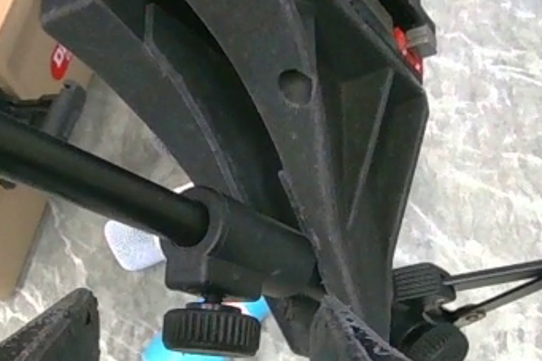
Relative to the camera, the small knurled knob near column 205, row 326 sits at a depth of 15 cm.
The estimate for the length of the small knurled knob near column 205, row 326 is 2 cm.
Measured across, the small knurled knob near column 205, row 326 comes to 1 cm.
